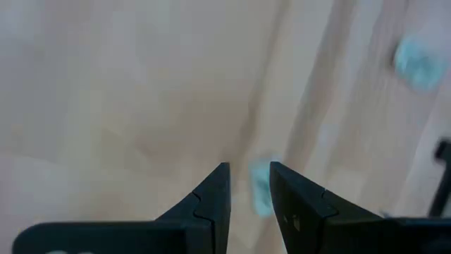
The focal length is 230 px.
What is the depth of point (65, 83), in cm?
18.3
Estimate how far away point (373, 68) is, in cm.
21.7
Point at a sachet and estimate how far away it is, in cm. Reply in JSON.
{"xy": [261, 185], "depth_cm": 21.8}
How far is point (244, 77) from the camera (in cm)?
20.2
